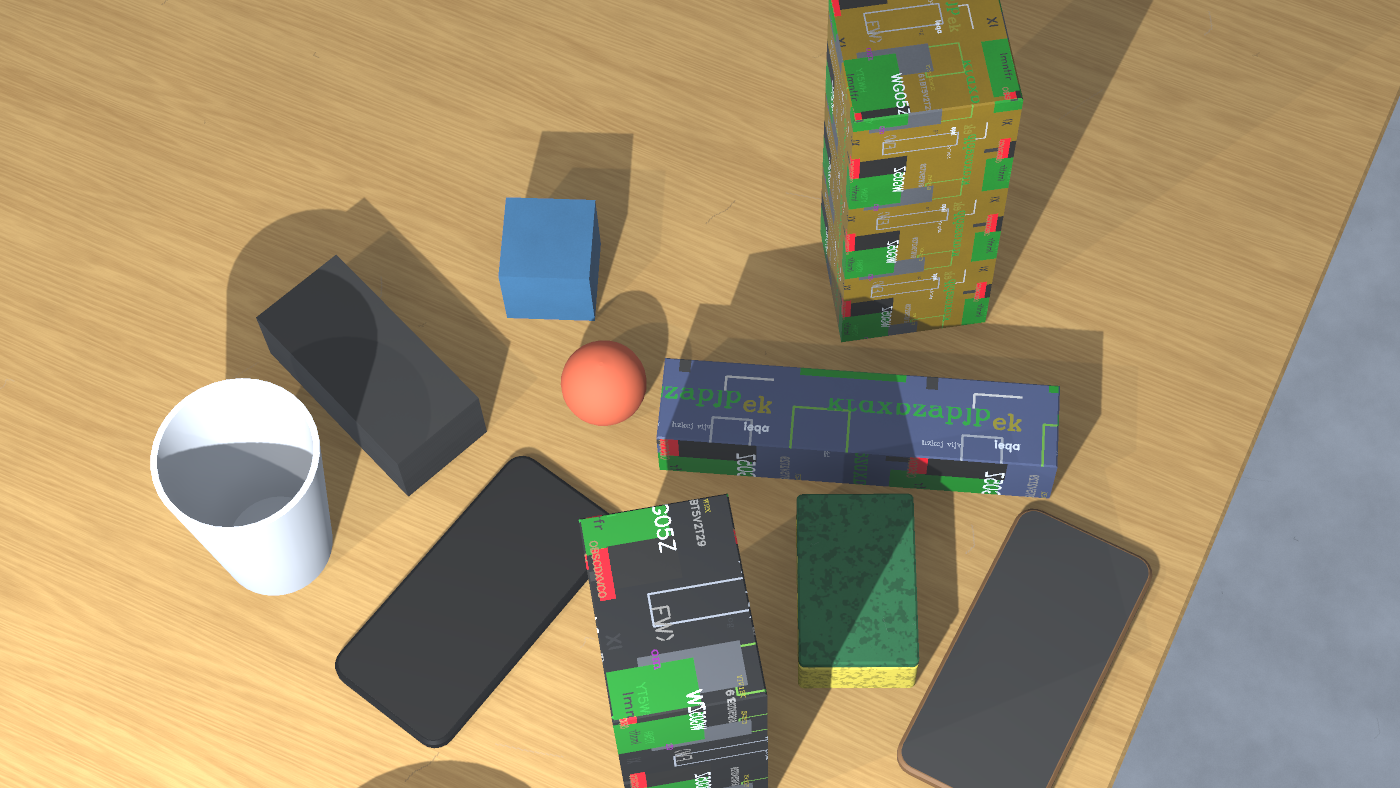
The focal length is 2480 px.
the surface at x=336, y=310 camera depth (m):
1.24
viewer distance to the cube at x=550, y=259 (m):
1.24
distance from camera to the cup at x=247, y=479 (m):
1.21
